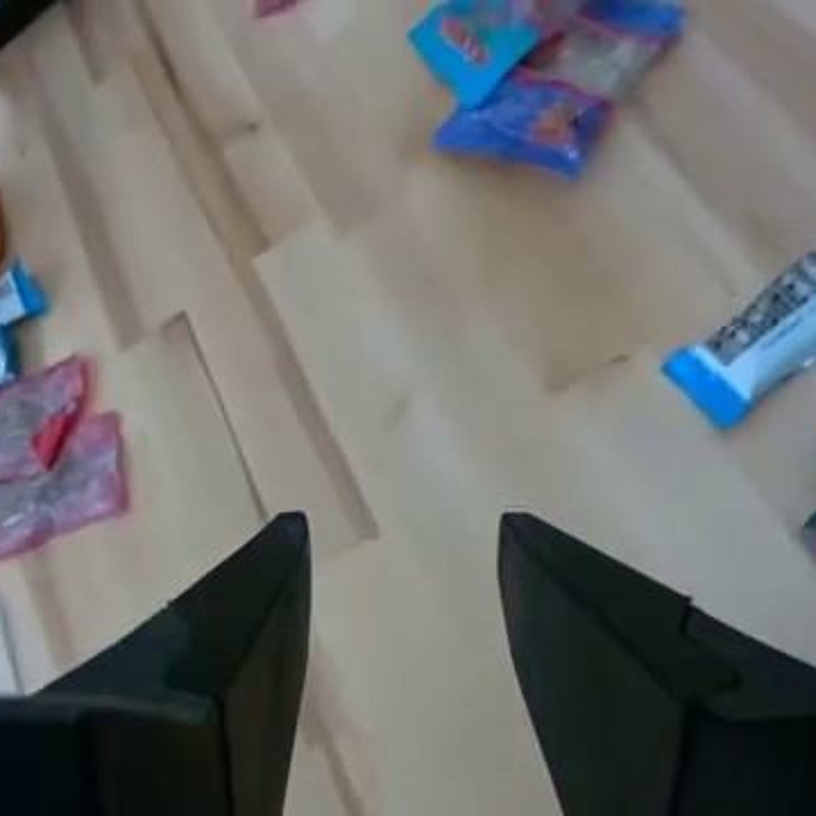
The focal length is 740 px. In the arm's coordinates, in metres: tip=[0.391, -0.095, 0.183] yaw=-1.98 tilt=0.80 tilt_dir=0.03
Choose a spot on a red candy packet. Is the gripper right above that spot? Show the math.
Red candy packet: pixel (12, 513)
Spot straight below the gripper: (573, 627)
Error right in the image ≈ -0.275 m
Error up in the image ≈ 0.065 m
Image right, in the arm's axes = (cos(yaw), sin(yaw)) = (cos(-1.98), sin(-1.98)) = (-0.398, -0.917)
Image up, in the arm's axes = (-sin(yaw), cos(yaw)) = (0.917, -0.398)
Move = error right × image right + error up × image up = -0.275 × (-0.398, -0.917) + 0.065 × (0.917, -0.398) = (0.169, 0.226) m
Goal = tip + move = (0.391, -0.095) + (0.169, 0.226) = (0.560, 0.131) m
Distance to move = √(0.169² + 0.226²) = 0.282 m
Lined up (within 0.02 m)? 0.282 ≥ 0.02, so no
